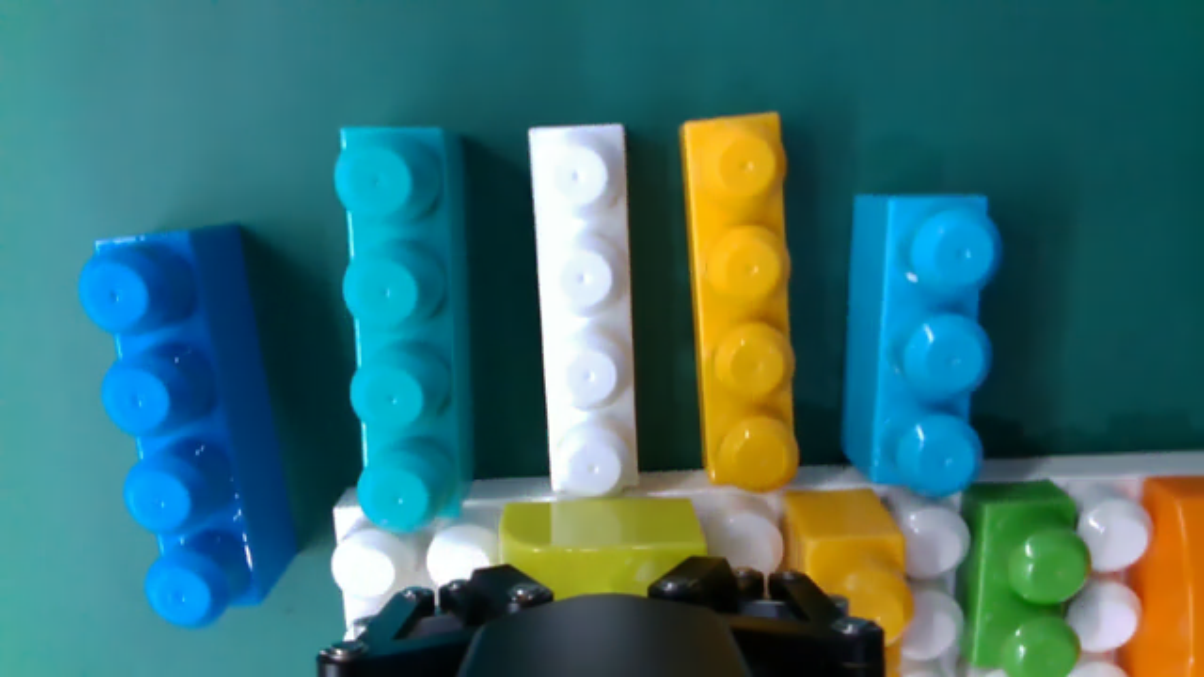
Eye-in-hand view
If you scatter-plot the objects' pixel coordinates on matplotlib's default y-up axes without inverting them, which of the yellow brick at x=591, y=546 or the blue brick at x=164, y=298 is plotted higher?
the yellow brick

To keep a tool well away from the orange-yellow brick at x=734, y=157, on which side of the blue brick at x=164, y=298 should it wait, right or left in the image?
left

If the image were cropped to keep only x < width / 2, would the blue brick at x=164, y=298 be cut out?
no

